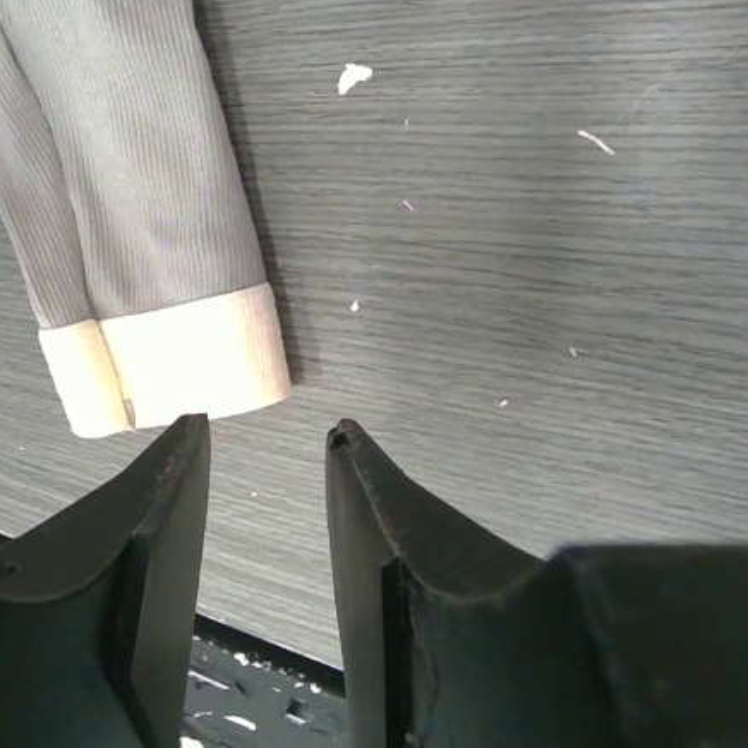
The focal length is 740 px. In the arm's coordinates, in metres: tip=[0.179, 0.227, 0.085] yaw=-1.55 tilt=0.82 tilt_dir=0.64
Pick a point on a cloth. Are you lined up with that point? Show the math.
Cloth: at (71, 66)
Going straight down, the gripper lands at: (404, 355)
Gap right in the picture ≈ -0.097 m
Gap up in the picture ≈ 0.081 m
Picture right, in the arm's axes = (cos(yaw), sin(yaw)) = (cos(-1.55), sin(-1.55)) = (0.021, -1.000)
Picture up, in the arm's axes = (-sin(yaw), cos(yaw)) = (1.000, 0.021)
Move = gap right · picture right + gap up · picture up = -0.097 · (0.021, -1.000) + 0.081 · (1.000, 0.021) = (0.079, 0.099) m
Goal = tip + move = (0.179, 0.227) + (0.079, 0.099) = (0.258, 0.326) m
Length of the move = √(0.079² + 0.099²) = 0.127 m
Lined up (within 0.02 m)? 0.127 ≥ 0.02, so no
